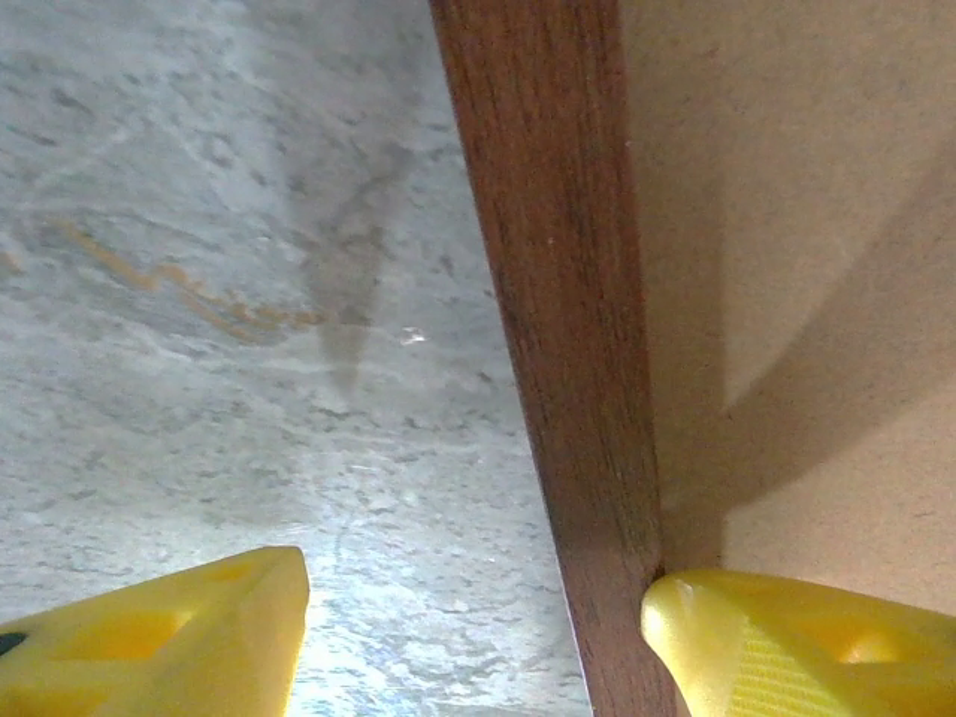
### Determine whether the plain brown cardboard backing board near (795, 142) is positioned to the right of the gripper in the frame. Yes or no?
Yes.

